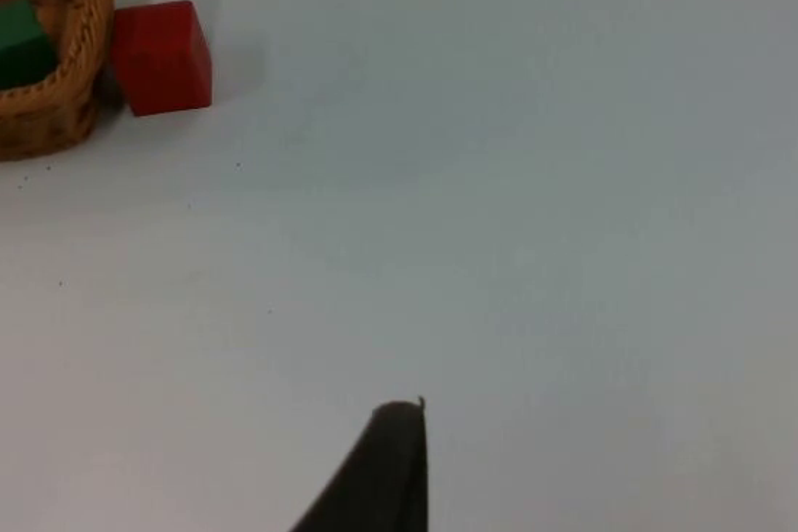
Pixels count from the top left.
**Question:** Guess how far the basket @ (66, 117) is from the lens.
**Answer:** 52.5 centimeters.

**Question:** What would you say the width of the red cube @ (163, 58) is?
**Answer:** 6.1 centimeters.

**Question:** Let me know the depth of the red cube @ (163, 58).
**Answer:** 53.7 centimeters.

